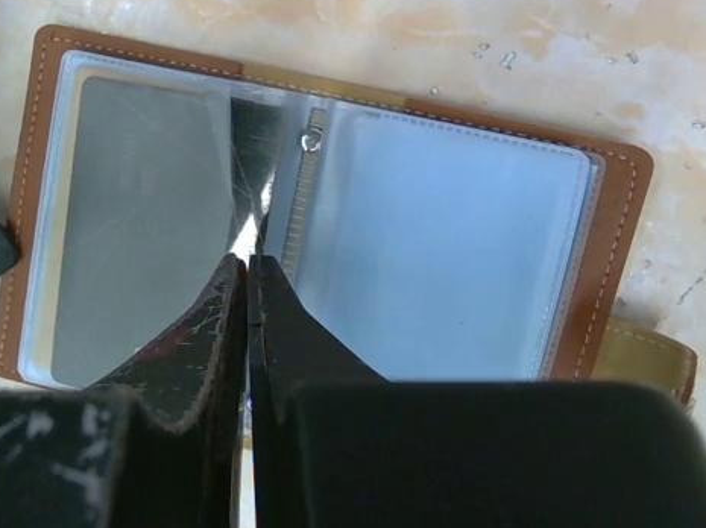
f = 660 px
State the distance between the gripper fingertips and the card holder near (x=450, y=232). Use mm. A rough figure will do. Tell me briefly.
The Euclidean distance from the gripper fingertips to the card holder near (x=450, y=232) is 53 mm.
